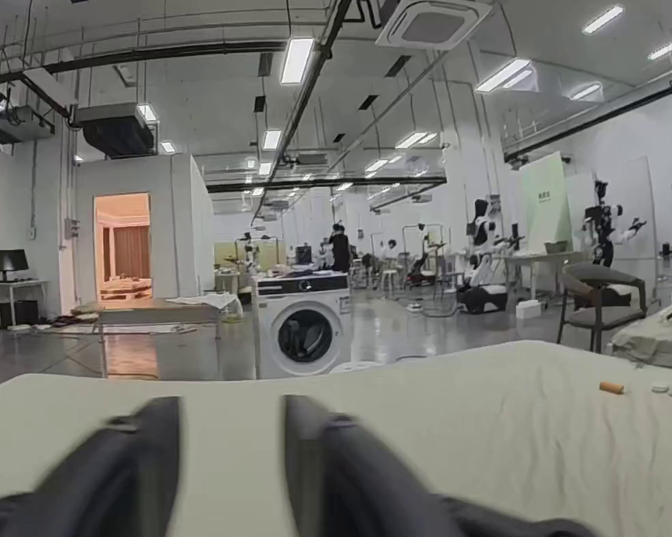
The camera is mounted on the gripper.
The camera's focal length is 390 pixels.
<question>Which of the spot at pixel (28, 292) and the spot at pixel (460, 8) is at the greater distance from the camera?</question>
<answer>spot at pixel (28, 292)</answer>
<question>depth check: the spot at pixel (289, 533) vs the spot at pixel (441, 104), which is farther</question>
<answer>spot at pixel (441, 104)</answer>
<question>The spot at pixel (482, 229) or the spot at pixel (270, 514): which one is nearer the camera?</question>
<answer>spot at pixel (270, 514)</answer>
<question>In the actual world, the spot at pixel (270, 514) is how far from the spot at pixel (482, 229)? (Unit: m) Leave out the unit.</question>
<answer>5.37</answer>
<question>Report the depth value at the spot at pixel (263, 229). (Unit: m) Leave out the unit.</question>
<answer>8.66</answer>
